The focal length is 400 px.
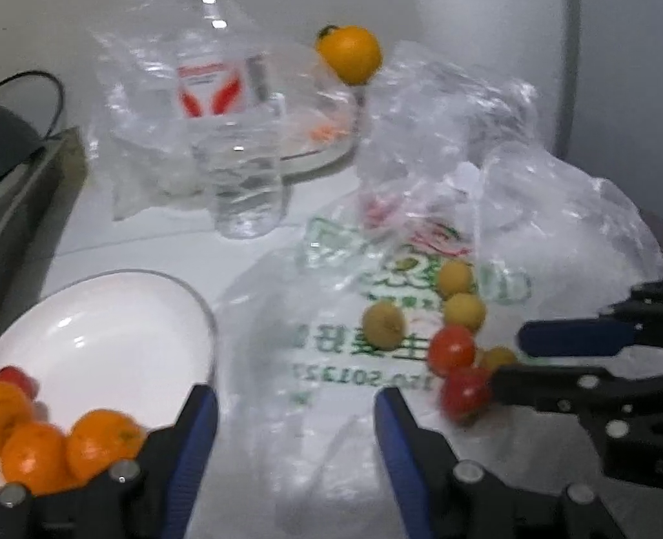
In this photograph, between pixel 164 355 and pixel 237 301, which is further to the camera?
pixel 164 355

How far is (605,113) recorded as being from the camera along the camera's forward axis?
468 millimetres

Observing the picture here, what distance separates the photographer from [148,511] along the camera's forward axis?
0.199 feet

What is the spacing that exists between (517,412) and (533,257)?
12.9 cm

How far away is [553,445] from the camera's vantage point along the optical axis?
6.43 inches

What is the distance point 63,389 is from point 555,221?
1.185ft

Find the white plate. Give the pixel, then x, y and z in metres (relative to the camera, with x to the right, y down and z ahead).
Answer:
(115, 326), at (-0.146, 0.038, 0.237)

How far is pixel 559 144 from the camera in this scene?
830mm

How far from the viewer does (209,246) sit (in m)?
0.324

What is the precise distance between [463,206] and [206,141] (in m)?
0.191

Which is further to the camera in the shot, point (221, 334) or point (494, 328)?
point (494, 328)

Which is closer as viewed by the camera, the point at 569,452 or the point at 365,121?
the point at 569,452

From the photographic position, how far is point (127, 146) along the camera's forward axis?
1.068 feet

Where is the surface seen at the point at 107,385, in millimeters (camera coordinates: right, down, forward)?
(-133, 69, 202)

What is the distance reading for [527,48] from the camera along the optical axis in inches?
26.06

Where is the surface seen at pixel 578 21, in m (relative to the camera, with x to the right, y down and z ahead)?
(0.583, -0.577, 0.644)

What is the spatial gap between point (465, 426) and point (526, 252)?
148mm

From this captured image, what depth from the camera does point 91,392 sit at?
198 millimetres
